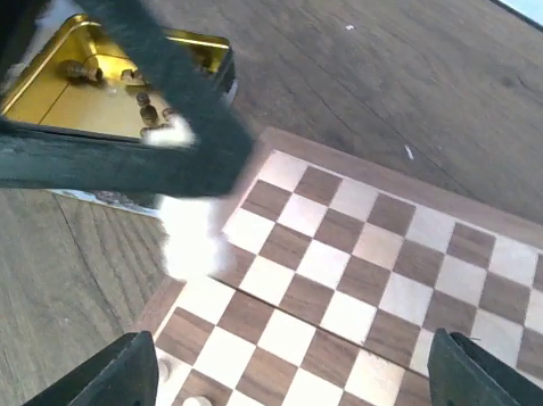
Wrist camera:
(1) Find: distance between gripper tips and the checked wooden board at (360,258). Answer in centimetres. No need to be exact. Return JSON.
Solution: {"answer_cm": 23}
